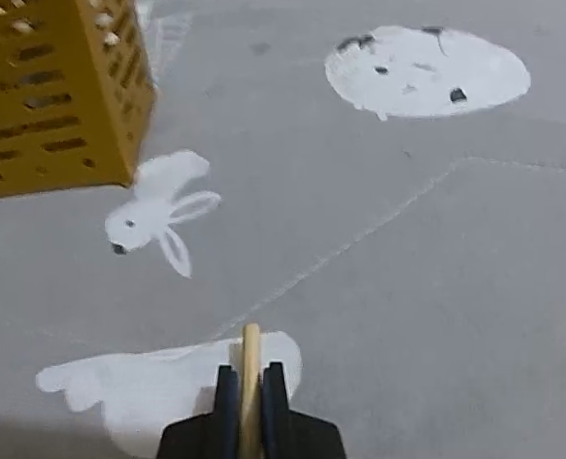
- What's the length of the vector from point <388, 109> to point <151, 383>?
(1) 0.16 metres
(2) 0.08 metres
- (1) 0.16 metres
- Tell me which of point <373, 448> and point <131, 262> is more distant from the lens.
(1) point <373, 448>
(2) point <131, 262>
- (2) point <131, 262>
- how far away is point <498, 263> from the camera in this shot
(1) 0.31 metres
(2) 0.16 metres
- (2) 0.16 metres
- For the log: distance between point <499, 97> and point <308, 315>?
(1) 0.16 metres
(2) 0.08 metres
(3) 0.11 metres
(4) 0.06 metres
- (1) 0.16 metres
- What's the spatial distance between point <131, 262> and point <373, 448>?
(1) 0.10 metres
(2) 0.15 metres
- (1) 0.10 metres
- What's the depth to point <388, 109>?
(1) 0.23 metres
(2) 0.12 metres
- (1) 0.23 metres
